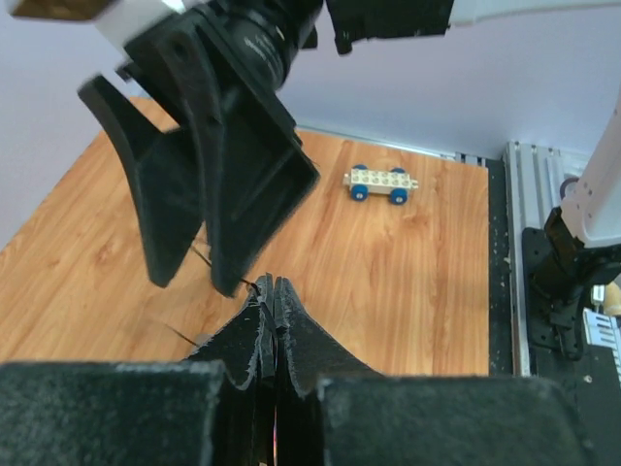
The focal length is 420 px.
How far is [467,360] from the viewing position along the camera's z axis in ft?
1.805

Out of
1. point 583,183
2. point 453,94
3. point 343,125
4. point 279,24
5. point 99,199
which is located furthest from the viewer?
point 343,125

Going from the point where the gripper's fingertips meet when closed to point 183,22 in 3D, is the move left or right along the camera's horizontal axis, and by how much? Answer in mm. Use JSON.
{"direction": "left", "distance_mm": 37}

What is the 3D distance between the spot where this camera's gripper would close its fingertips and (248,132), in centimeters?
8.6

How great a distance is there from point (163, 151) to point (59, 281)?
43.8cm

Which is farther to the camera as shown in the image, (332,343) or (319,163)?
(319,163)

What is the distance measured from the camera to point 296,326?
97mm

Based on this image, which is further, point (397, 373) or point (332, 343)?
point (397, 373)

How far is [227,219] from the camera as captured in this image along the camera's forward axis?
196 mm

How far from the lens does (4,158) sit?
55.7 cm

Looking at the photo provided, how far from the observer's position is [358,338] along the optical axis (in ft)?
1.821

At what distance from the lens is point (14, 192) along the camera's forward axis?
588mm

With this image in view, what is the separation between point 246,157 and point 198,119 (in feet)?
0.099

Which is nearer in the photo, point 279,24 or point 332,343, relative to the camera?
point 332,343

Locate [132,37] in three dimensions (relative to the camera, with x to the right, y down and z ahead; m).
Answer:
(-0.085, -0.094, 0.194)

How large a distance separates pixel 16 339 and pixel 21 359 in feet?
0.102

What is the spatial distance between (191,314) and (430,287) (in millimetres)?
337

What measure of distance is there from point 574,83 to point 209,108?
2.419 ft

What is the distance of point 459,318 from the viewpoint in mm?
586

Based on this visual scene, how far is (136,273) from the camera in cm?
58.4

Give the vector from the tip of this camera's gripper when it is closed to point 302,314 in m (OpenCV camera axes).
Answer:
(0.011, 0.002, -0.040)

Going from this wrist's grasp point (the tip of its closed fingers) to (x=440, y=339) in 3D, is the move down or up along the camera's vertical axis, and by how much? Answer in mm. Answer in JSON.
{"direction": "down", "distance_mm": 122}

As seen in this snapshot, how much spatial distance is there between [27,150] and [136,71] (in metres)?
0.509

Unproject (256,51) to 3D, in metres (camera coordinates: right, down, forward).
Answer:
(-0.028, -0.093, 0.215)

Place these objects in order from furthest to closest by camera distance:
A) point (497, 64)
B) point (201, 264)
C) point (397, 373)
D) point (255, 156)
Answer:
point (497, 64), point (201, 264), point (397, 373), point (255, 156)

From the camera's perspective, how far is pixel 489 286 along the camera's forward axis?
2.043 feet

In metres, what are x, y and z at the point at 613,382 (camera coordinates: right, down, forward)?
(0.372, 0.185, 0.541)
